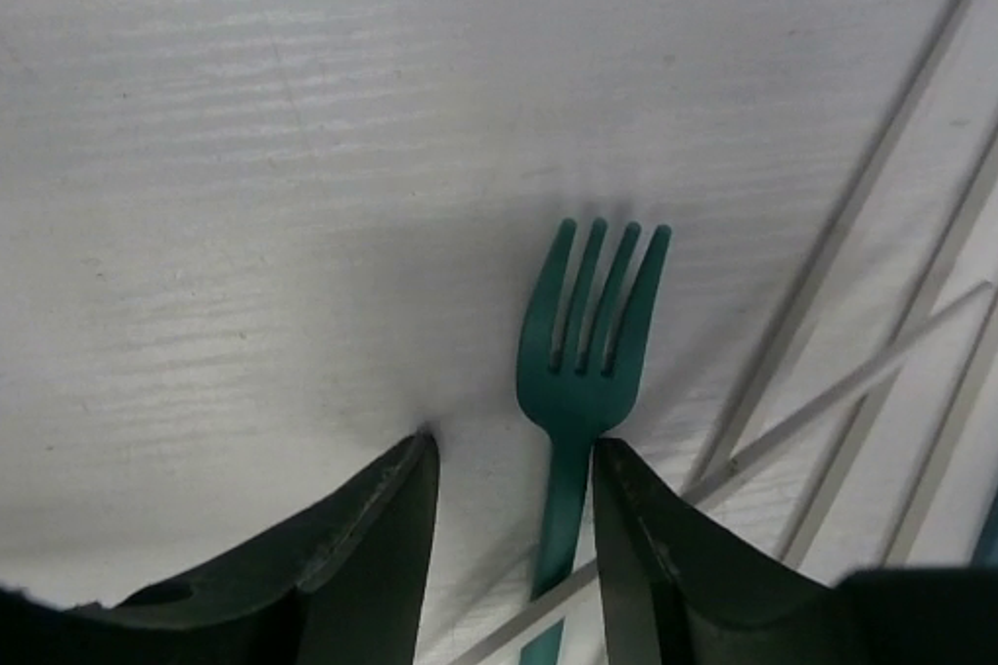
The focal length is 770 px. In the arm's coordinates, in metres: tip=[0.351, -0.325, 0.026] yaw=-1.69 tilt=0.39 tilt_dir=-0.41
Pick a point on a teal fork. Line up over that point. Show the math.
Teal fork: pixel (578, 372)
Where the gripper would land: (513, 449)
Offset right in the picture ≈ 0.012 m
Offset up in the picture ≈ 0.018 m
Picture right, in the arm's axes = (cos(yaw), sin(yaw)) = (cos(-1.69), sin(-1.69)) = (-0.119, -0.993)
Picture up, in the arm's axes = (-sin(yaw), cos(yaw)) = (0.993, -0.119)
Move = offset right * picture right + offset up * picture up = 0.012 * (-0.119, -0.993) + 0.018 * (0.993, -0.119) = (0.016, -0.014) m
Goal = tip + move = (0.351, -0.325) + (0.016, -0.014) = (0.367, -0.339) m
Length of the move = sqrt(0.016^2 + (-0.014)^2) = 0.021 m
Already lined up (within 0.02 m)? 0.021 >= 0.02, so no
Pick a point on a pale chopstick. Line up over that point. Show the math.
Pale chopstick: pixel (844, 396)
Where the gripper would land: (513, 449)
Offset right in the picture ≈ 0.064 m
Offset up in the picture ≈ 0.010 m
Picture right, in the arm's axes = (cos(yaw), sin(yaw)) = (cos(-1.69), sin(-1.69)) = (-0.119, -0.993)
Picture up, in the arm's axes = (-sin(yaw), cos(yaw)) = (0.993, -0.119)
Move = offset right * picture right + offset up * picture up = 0.064 * (-0.119, -0.993) + 0.010 * (0.993, -0.119) = (0.002, -0.065) m
Goal = tip + move = (0.351, -0.325) + (0.002, -0.065) = (0.353, -0.390) m
Length of the move = sqrt(0.002^2 + (-0.065)^2) = 0.065 m
Already lined up (within 0.02 m)? 0.065 >= 0.02, so no
